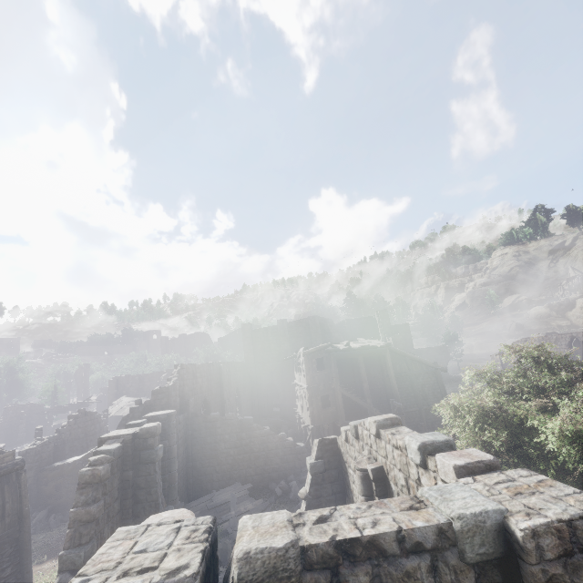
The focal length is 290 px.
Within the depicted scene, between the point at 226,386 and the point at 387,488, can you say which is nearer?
the point at 387,488

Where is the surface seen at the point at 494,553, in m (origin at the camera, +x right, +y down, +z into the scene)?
(2.27, 2.94, 3.27)

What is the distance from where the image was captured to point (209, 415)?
20953 mm

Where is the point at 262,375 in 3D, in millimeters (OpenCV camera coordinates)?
(-3778, 11093, 38375)

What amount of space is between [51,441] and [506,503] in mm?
27344

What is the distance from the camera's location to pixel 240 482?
20.0 m

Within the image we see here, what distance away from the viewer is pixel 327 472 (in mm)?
12398

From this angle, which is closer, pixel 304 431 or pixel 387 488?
pixel 387 488

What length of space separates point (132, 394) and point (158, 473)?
3331 centimetres

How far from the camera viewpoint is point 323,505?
12.1 meters

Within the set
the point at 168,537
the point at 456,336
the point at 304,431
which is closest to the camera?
the point at 168,537

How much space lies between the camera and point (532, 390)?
972 centimetres

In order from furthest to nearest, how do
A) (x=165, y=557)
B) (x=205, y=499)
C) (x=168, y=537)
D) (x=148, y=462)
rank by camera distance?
(x=205, y=499), (x=148, y=462), (x=168, y=537), (x=165, y=557)

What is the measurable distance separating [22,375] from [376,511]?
2801 inches

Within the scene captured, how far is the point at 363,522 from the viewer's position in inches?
139

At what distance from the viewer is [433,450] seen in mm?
5641

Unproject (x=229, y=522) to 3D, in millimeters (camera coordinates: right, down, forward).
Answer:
(-3377, 12496, 15773)

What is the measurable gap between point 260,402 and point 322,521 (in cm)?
3620

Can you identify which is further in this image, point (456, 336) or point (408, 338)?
point (456, 336)

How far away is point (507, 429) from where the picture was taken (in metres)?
8.70

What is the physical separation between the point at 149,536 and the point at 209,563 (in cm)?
85

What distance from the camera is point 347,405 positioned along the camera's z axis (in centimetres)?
2441

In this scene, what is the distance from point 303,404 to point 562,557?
2317cm
